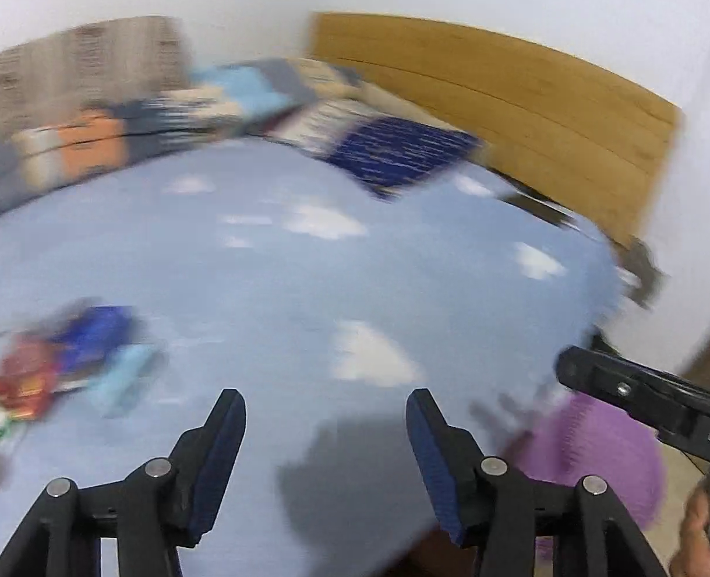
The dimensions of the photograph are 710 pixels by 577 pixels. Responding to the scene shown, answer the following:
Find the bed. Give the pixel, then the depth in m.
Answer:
(270, 277), 0.458 m

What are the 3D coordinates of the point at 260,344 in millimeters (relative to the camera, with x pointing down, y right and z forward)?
(60, -101, 368)

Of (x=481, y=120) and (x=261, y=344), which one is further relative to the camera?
(x=481, y=120)

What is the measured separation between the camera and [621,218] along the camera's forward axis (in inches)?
26.33

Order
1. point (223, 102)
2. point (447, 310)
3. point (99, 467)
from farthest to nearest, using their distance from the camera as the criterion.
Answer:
point (223, 102), point (447, 310), point (99, 467)

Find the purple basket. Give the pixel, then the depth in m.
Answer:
[602,458], 0.375 m

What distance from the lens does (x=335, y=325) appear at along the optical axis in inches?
15.97

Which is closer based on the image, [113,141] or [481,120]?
[113,141]

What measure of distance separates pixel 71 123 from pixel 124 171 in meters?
0.20

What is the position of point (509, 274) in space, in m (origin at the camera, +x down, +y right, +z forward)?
(-0.023, 0.248, 0.533)

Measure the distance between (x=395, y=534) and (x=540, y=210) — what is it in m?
0.68

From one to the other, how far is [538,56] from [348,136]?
551 mm

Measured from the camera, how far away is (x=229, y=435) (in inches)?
3.68

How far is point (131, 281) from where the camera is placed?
41.6 cm

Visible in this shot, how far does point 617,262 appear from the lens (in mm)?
637

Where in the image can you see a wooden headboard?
[503,102]

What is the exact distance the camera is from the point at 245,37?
1051 millimetres

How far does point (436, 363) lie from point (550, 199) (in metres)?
0.66

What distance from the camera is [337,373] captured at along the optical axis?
354mm

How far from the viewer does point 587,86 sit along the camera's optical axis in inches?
24.23
